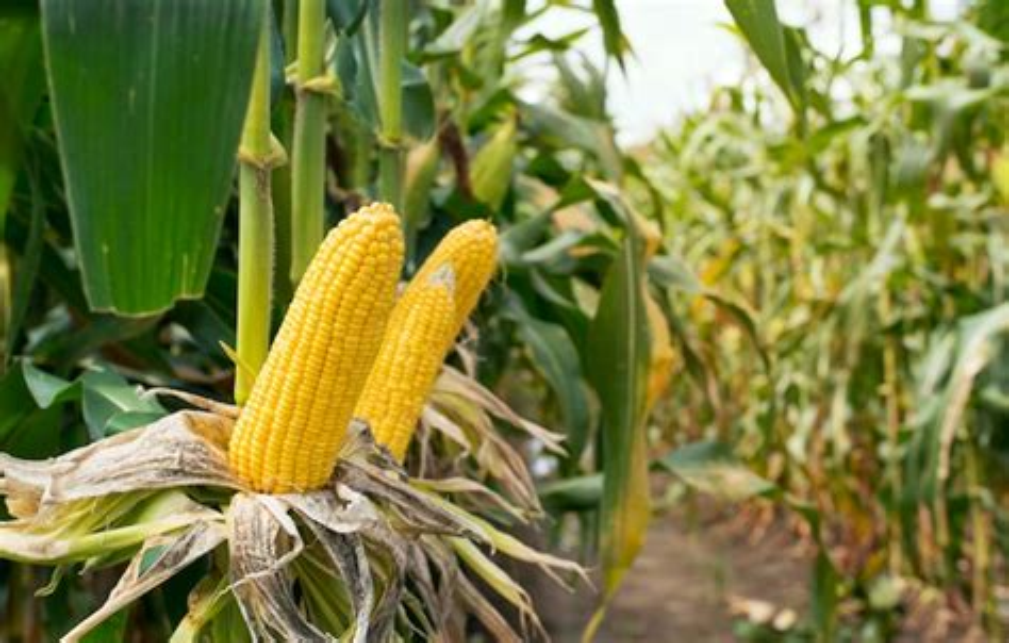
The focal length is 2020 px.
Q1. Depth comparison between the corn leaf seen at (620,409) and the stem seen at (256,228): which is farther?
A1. The corn leaf, by depth.

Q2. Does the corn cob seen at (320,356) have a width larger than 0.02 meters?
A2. yes

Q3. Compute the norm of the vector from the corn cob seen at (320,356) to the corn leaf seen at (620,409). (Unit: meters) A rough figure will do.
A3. My estimate is 0.6 meters.

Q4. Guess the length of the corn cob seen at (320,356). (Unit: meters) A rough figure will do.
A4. I'd guess 0.2 meters.

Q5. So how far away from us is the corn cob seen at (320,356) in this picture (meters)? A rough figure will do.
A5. Roughly 1.2 meters from the viewpoint.

